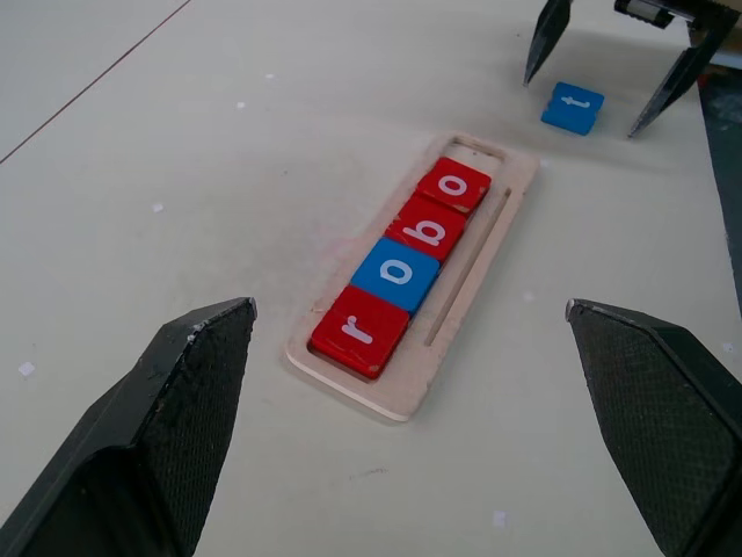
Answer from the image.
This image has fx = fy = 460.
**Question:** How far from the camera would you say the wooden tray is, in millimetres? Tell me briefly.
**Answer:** Maybe 176 mm.

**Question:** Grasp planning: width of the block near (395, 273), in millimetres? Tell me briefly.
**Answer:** roughly 31 mm

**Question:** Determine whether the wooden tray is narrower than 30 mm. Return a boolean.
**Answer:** False

